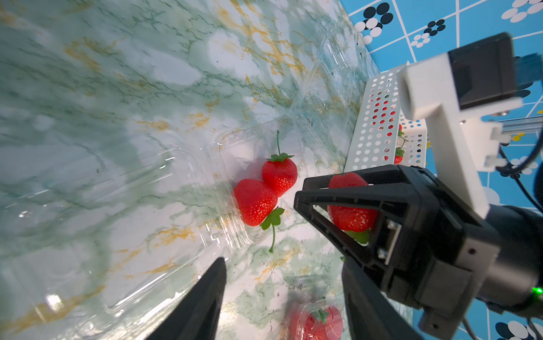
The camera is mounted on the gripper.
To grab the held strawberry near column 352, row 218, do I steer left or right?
For the held strawberry near column 352, row 218, it's right.
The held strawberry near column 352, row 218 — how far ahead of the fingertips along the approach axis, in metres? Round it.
0.04 metres.
